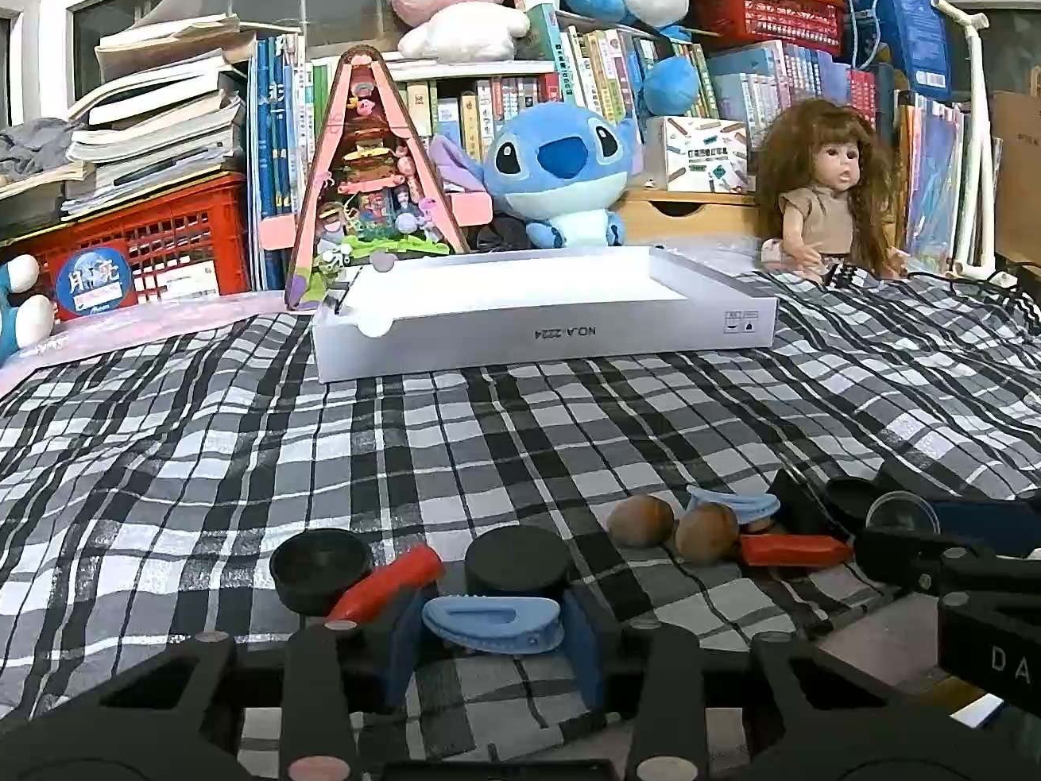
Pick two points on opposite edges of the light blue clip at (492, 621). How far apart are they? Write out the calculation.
Real size ≈ 1.5 cm
Endpoints: (492, 654), (493, 597)
Size in pixels = √((493 - 492)² + (654 - 597)²) = 57 px
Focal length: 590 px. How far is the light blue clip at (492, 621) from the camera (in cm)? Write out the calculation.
Depth = focal length · real size / size in pixels = 590 · 1.5 / 57 = 15.5 cm
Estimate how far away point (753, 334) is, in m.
0.36
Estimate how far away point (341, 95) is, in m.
0.44
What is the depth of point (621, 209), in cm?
64.2
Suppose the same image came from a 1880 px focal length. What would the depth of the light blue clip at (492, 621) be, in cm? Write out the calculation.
Depth = focal length · real size / size in pixels = 1880 · 1.5 / 57 = 49.5 cm
